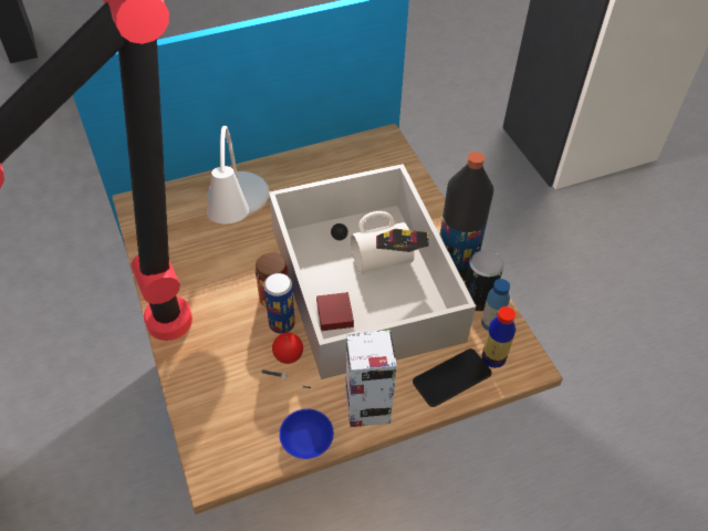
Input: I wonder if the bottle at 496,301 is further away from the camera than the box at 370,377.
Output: yes
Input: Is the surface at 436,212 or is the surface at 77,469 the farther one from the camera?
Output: The surface at 77,469 is the farther one.
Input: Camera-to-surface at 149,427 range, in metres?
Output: 2.15 m.
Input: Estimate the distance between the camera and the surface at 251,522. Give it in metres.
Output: Close to 1.98 m.
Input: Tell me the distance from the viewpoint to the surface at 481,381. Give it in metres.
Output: Depth: 1.42 m.
